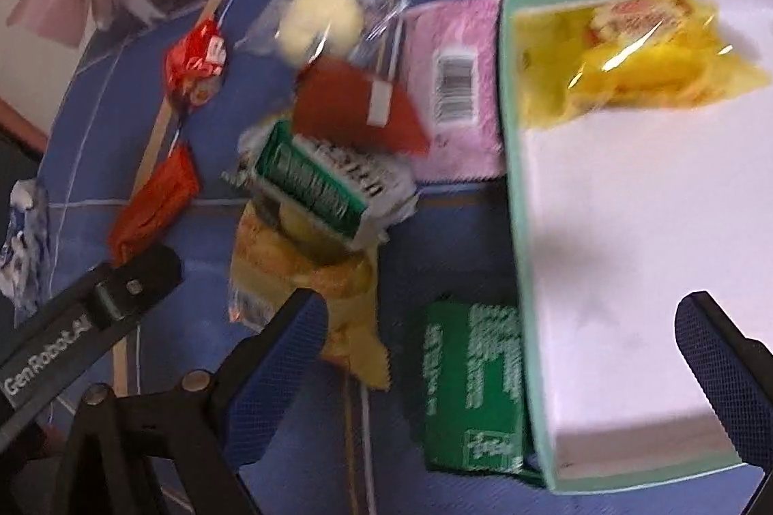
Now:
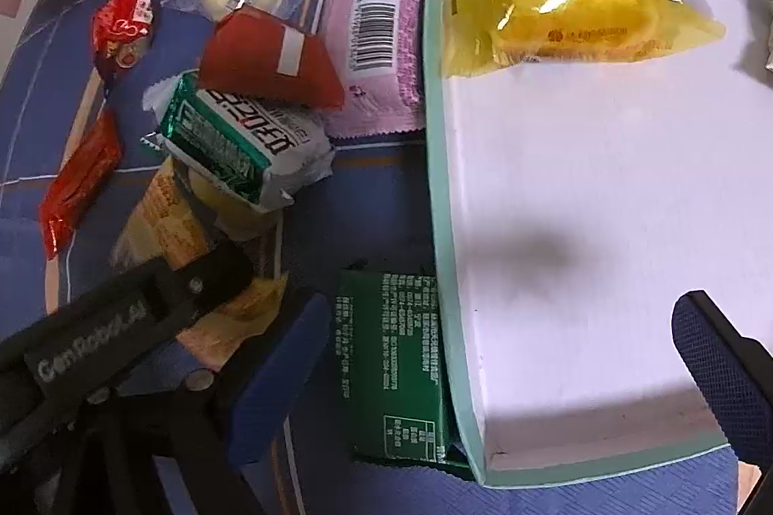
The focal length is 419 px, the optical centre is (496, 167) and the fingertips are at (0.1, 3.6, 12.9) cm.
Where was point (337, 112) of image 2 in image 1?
[423, 158]
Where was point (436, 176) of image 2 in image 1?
[517, 217]
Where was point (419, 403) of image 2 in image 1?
[500, 419]
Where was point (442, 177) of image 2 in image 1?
[522, 218]
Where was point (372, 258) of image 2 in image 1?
[457, 289]
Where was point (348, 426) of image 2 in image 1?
[430, 440]
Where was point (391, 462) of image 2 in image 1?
[468, 473]
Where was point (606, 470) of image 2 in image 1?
[660, 477]
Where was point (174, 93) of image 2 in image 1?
[269, 138]
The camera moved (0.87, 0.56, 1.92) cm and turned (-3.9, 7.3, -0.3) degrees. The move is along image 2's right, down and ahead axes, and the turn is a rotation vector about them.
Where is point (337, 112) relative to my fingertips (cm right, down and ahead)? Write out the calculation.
In image 1: (423, 158)
Lens distortion: too large to triangulate
Estimated depth ~ 16.3 cm
Right of the camera ~ -6.6 cm
Down from the camera ~ -2.3 cm
From the fingertips = (right, down, depth) - fingertips = (-6.6, -2.3, 16.3) - (0.1, 3.6, 12.9) = (-6.7, -5.9, 3.4) cm
Would the fingertips close on that exact spot? no
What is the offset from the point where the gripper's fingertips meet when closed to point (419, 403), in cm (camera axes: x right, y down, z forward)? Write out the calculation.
In image 1: (500, 419)
Lens distortion: too large to triangulate
Estimated depth ~ 11.8 cm
Right of the camera ~ -2.5 cm
Down from the camera ~ 7.6 cm
From the fingertips = (right, down, depth) - fingertips = (-2.5, 7.6, 11.8) - (0.1, 3.6, 12.9) = (-2.6, 4.0, -1.1) cm
Would the fingertips close on that exact spot? no
